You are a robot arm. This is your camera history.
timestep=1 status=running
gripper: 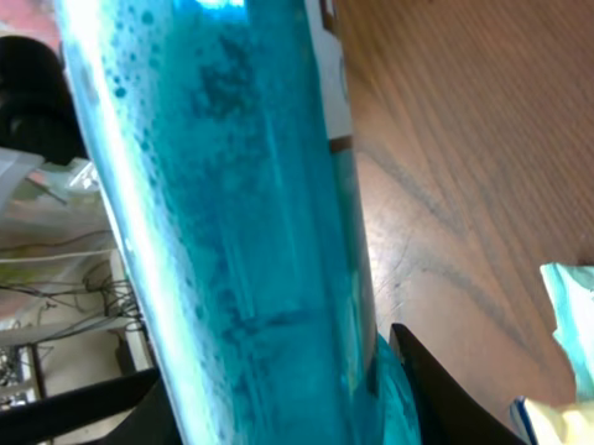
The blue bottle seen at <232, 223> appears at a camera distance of five centimetres.
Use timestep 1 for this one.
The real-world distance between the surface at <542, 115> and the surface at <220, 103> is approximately twenty-five centimetres.
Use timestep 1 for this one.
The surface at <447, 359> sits twenty-six centimetres from the camera.
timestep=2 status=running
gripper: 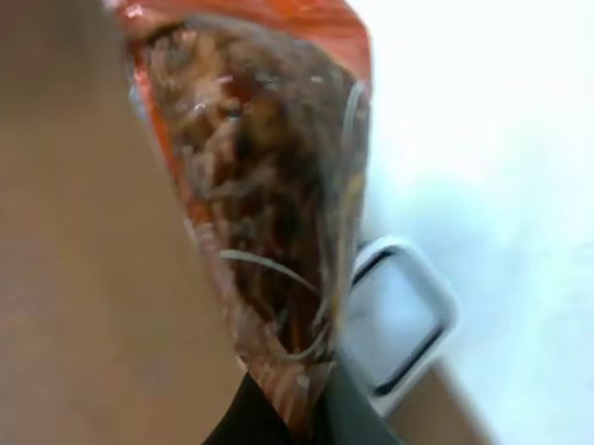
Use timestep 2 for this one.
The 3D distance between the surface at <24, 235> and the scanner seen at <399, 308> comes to twenty-five centimetres.
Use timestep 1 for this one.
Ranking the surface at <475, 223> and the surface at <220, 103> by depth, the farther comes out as the surface at <475, 223>.
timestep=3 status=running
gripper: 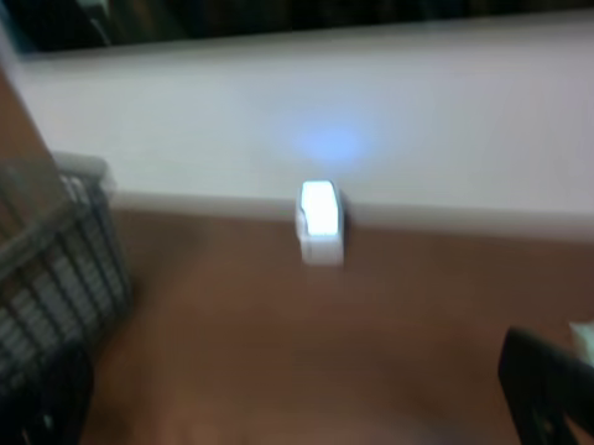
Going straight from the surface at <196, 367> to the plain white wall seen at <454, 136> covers sixty-three centimetres.
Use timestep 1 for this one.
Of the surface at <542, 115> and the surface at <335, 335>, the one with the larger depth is the surface at <542, 115>.
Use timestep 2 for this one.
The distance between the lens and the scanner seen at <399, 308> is twenty-seven centimetres.
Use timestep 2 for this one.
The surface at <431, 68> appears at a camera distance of twenty-four centimetres.
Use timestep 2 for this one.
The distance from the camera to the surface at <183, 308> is twenty-eight centimetres.
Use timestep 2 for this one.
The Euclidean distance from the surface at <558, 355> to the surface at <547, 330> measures two centimetres.
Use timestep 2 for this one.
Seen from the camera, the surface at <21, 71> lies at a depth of twenty-eight centimetres.
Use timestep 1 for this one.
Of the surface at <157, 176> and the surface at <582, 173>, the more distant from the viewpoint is the surface at <582, 173>.
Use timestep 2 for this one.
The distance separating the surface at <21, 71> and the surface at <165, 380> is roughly twenty-four centimetres.
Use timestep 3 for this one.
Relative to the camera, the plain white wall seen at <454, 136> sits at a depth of seventy-six centimetres.
